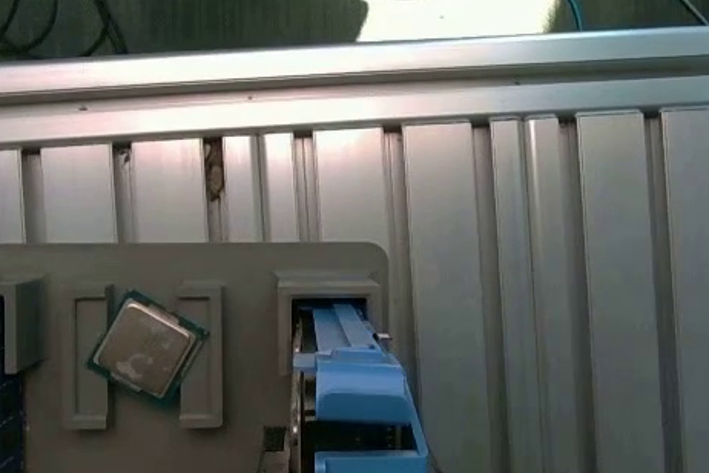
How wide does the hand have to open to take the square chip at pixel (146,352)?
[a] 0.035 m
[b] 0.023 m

[a] 0.035 m

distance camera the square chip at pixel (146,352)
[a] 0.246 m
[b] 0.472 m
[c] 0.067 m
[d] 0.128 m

[a] 0.246 m

